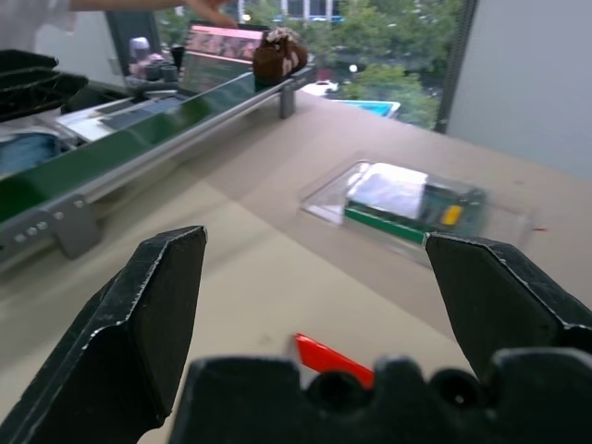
What's the depth to the point at <476, 216> in cm? Answer: 41.6
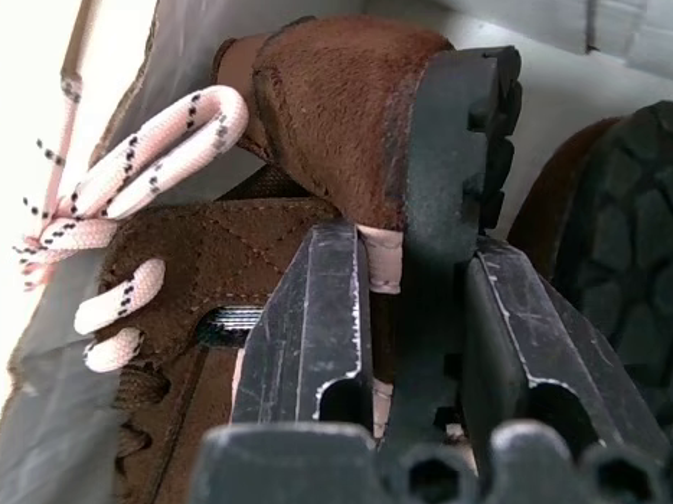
What's the depth to the point at <620, 38> in cm? Answer: 12.6
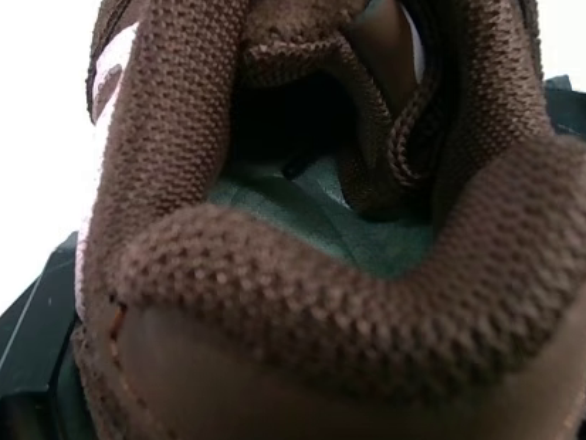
What's the depth to the point at <152, 17> in cm? Answer: 5.6
